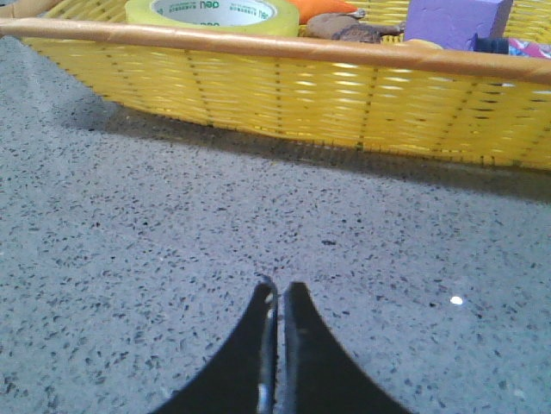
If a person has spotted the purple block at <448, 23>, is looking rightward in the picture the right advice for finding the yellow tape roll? No
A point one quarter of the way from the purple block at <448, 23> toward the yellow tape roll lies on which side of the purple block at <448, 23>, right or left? Left
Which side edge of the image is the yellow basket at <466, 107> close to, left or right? Right
